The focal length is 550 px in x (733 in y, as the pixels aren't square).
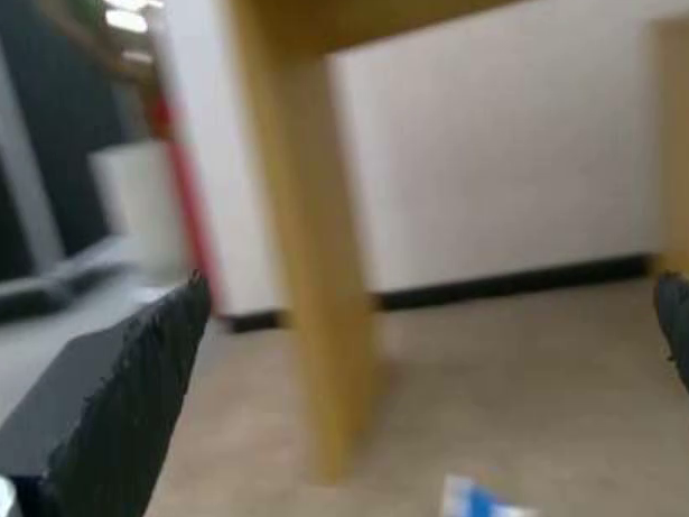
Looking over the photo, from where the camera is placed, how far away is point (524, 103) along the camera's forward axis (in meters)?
1.308

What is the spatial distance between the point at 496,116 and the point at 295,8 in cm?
58.1

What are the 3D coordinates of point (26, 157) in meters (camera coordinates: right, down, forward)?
(-1.292, -0.305, 2.308)

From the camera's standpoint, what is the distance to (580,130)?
1.276 metres

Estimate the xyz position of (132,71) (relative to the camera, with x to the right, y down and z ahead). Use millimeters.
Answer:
(-758, -504, 2023)

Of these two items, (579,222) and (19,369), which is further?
(19,369)

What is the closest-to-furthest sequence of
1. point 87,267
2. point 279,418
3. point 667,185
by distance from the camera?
point 667,185
point 279,418
point 87,267

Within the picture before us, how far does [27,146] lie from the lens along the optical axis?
230.3 centimetres

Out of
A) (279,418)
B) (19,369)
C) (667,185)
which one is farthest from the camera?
(19,369)

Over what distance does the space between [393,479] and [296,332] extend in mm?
261

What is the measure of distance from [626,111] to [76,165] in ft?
7.483

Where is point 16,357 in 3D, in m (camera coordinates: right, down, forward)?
(-1.253, 0.287, 2.140)

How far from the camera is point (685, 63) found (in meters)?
0.812

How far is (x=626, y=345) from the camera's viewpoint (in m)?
1.058

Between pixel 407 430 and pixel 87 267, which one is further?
pixel 87 267

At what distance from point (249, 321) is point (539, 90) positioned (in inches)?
38.55

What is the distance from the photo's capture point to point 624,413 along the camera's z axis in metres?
0.895

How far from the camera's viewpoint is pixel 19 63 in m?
2.307

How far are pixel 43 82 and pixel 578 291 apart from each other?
2.251 meters

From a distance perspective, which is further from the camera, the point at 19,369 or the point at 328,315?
the point at 19,369

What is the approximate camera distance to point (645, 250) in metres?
1.272

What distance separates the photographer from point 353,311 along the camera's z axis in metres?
1.155

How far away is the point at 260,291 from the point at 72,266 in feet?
4.067
